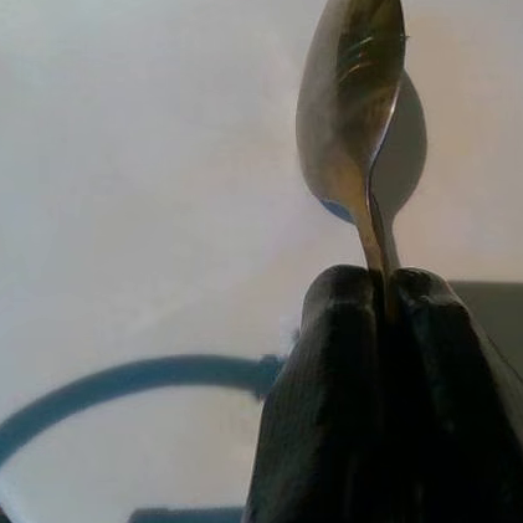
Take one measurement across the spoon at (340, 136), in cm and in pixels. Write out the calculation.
Physical span ≈ 2.1 cm
Edge pixels: (297, 134), (383, 138)
Span in pixels = sqrt((383 - 297)^2 + (138 - 134)^2) = 86 px
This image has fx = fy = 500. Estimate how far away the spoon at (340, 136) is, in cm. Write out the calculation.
Depth = focal length * physical span / span in pixels = 500 * 2.1 / 86 = 12.2 cm
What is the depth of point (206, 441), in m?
0.088
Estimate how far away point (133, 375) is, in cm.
9.3
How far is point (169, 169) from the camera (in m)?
0.117
